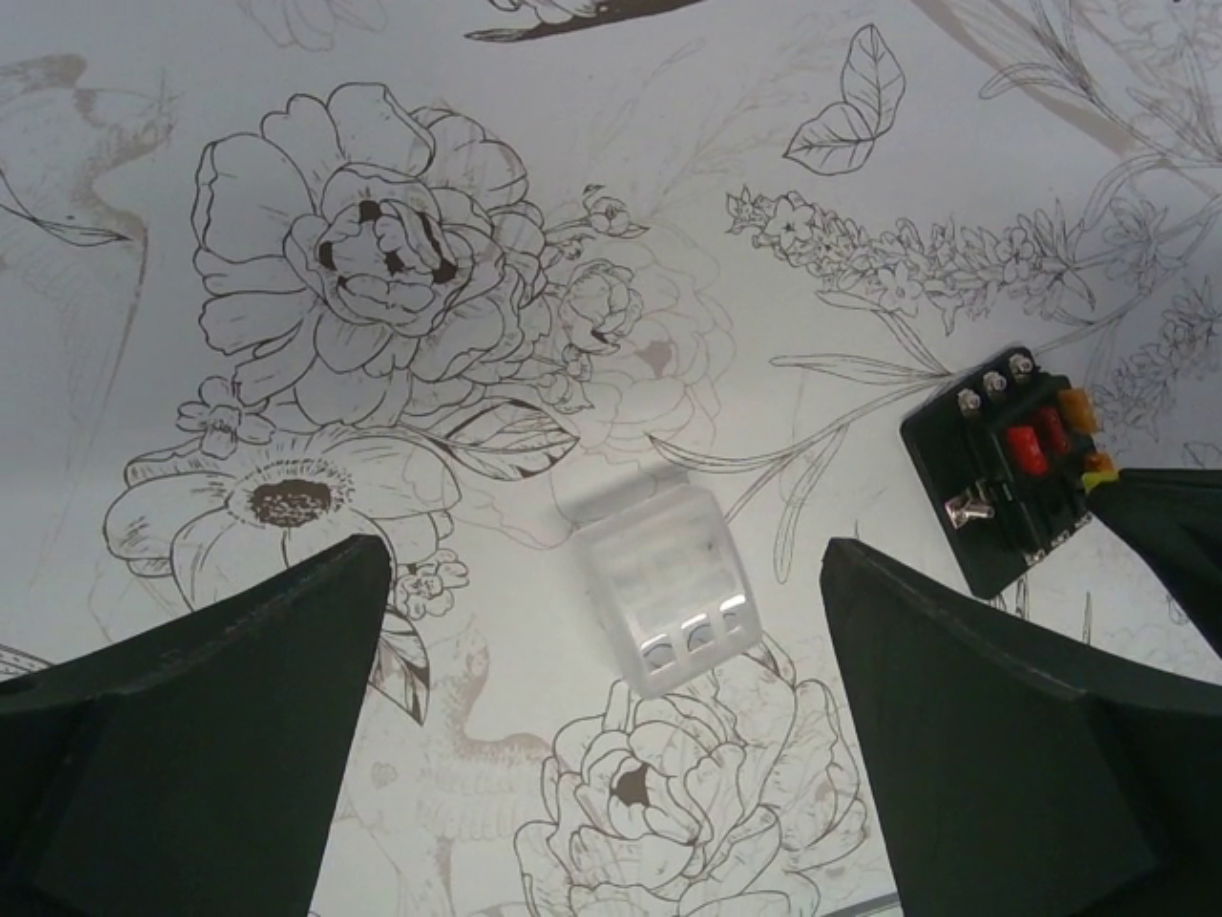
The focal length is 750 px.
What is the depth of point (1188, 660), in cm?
35.4
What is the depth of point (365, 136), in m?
0.228
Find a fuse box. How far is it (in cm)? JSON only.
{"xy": [978, 478], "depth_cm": 29.7}
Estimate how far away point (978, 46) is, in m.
0.299
